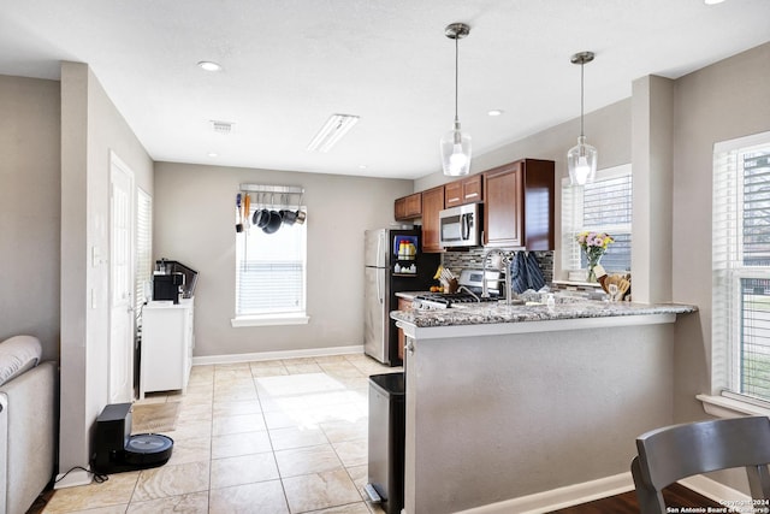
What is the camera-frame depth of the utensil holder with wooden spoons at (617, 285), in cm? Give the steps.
Opposite edges: (598, 282), (631, 282)
True size across the line of sight ≈ 21.4 cm
Apparent size = 631 − 598 = 33 px
Focal length ≈ 450 px
Distance from the camera = focal length × true size ÷ apparent size = 450 × 21.4 ÷ 33 = 291.8 cm
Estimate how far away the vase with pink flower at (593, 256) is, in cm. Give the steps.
Opposite edges: (590, 231), (590, 280)
True size across the line of sight ≈ 34.7 cm
Apparent size = 280 − 231 = 49 px
Distance from the camera = focal length × true size ÷ apparent size = 450 × 34.7 ÷ 49 = 318.7 cm
